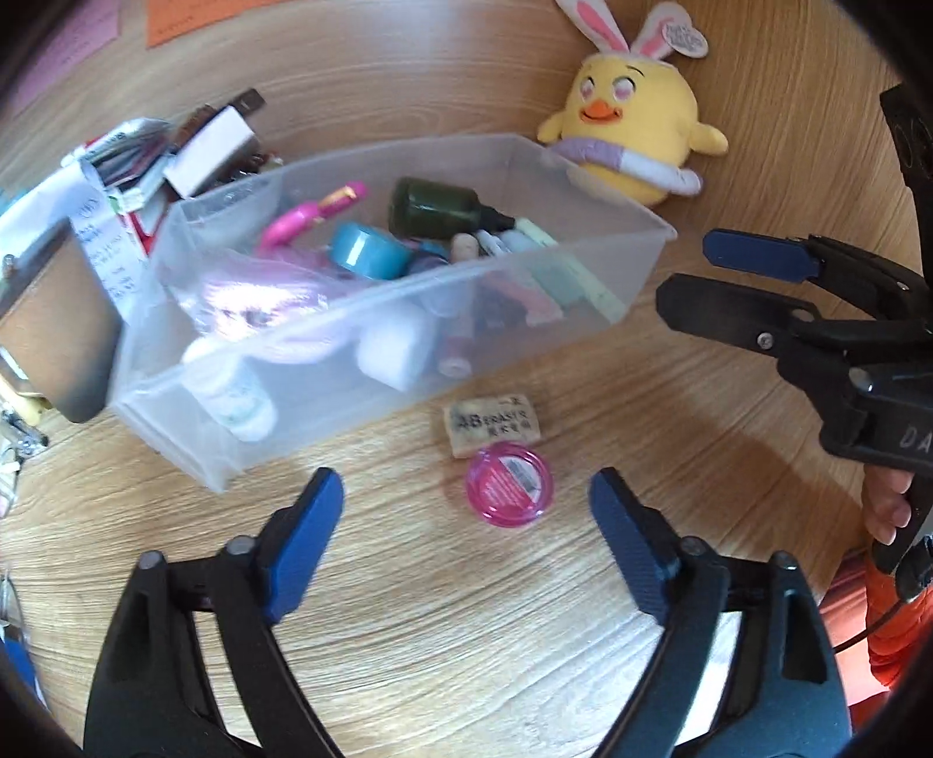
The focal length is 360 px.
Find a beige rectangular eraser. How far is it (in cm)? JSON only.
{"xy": [493, 424], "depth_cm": 15.5}
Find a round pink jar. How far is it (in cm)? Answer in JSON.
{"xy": [509, 485], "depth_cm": 13.8}
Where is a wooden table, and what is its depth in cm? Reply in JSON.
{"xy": [409, 613], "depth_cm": 11.3}
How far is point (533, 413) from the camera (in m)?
0.160
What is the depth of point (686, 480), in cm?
15.2
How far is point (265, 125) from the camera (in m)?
0.225
